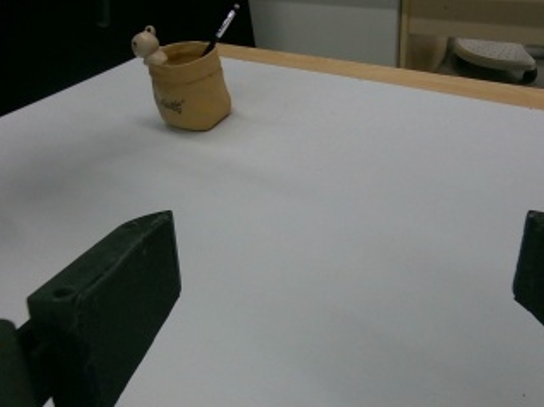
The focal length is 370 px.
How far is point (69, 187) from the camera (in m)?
0.361
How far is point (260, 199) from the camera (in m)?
0.319
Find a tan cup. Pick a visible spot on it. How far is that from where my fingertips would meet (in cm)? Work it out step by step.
Where the fingertips would meet: at (342, 222), depth ≈ 11.2 cm
Tan cup: at (194, 101), depth ≈ 39.3 cm
Forward = object depth - fingertip depth = 39.3 - 11.2 = 28.1 cm
Right of the fingertips ≈ -13.4 cm
Down from the fingertips ≈ -11.2 cm
Straight-line distance = √(forward² + right² + down²) = √(28.1² + (-13.4)² + (-11.2)²) = 33.1 cm
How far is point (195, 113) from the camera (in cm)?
40.1
